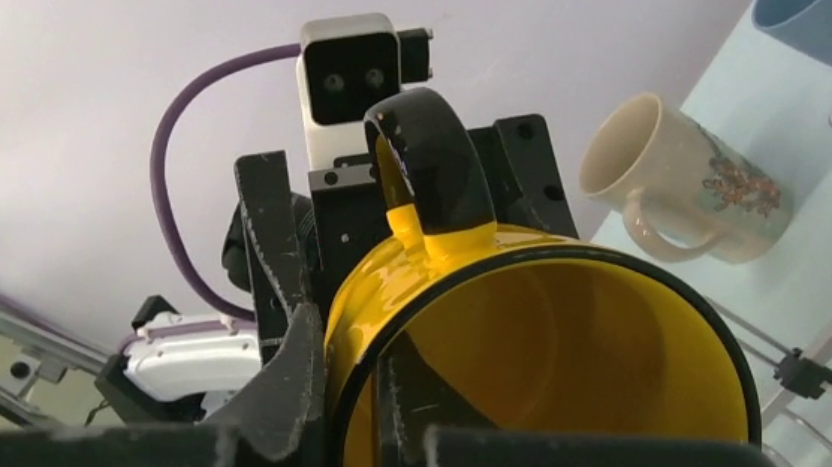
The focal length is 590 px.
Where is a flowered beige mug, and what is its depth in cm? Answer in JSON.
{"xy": [677, 181], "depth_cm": 42.3}
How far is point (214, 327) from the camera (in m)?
0.46
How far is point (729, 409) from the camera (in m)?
0.12
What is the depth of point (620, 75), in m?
0.72
